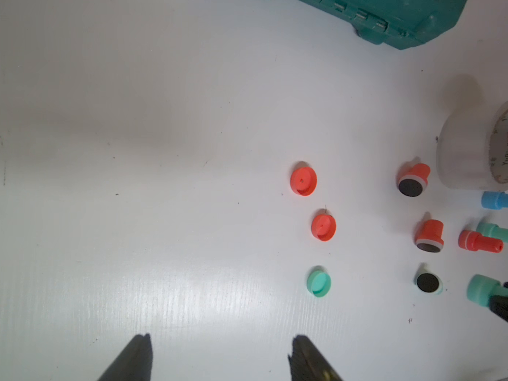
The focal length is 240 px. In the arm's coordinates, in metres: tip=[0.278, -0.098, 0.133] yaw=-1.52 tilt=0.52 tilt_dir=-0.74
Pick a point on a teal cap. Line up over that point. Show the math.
Teal cap: pixel (318, 279)
Spot straight below the gripper: (167, 258)
Error right in the picture ≈ 0.160 m
Error up in the picture ≈ -0.040 m
Picture right, in the arm's axes = (cos(yaw), sin(yaw)) = (cos(-1.52), sin(-1.52)) = (0.051, -0.999)
Picture up, in the arm's axes = (-sin(yaw), cos(yaw)) = (0.999, 0.051)
Move = error right × picture right + error up × picture up = 0.160 × (0.051, -0.999) + (-0.040) × (0.999, 0.051) = (-0.032, -0.162) m
Goal = tip + move = (0.278, -0.098) + (-0.032, -0.162) = (0.246, -0.260) m
Distance to move = √((-0.032)² + (-0.162)²) = 0.165 m
Already lined up (within 0.02 m)? 0.165 ≥ 0.02, so no
